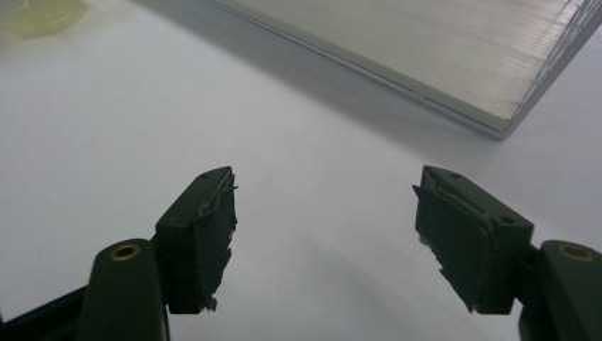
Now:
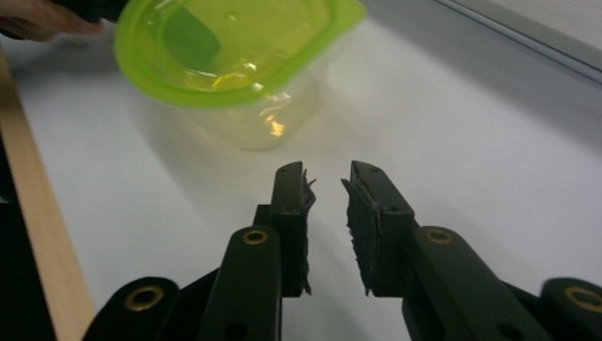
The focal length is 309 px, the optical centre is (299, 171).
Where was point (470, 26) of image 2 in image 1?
[315, 59]
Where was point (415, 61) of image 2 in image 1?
[272, 89]
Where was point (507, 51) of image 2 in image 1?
[342, 76]
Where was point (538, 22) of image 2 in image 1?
[357, 53]
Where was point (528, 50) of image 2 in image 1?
[357, 74]
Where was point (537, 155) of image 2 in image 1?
[362, 152]
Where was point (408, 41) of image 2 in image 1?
[267, 73]
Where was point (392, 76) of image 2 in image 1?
[253, 101]
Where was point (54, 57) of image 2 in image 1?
out of view
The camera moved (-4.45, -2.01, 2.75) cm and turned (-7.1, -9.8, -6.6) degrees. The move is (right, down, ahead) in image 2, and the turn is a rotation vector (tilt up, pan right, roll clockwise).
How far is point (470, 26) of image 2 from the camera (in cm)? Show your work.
In image 1: (315, 59)
Lens distortion: small
With the camera's turn undone = (315, 59) rotated by (7.1, 9.8, 6.6) degrees = (388, 15)
Disparity in x = 388 - 470 = -82 px
Pixels from centre = 388 - 299 = 89 px
Depth = (focal length × move right - pixels from centre × move ahead) / disparity = (309 × (-4.45) - 89 × 2.75) / (-82) = (-1375.05 - 244.75) / (-82) = -1619.8 / (-82) = 19.8 cm
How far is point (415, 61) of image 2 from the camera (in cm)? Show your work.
In image 1: (272, 89)
Lens distortion: small
With the camera's turn undone = (272, 89) rotated by (7.1, 9.8, 6.6) degrees = (337, 47)
Disparity in x = 337 - 415 = -78 px
Pixels from centre = 337 - 299 = 38 px
Depth = (focal length × move right - pixels from centre × move ahead) / disparity = (309 × (-4.45) - 38 × 2.75) / (-78) = (-1375.05 - 104.5) / (-78) = -1479.55 / (-78) = 19.0 cm
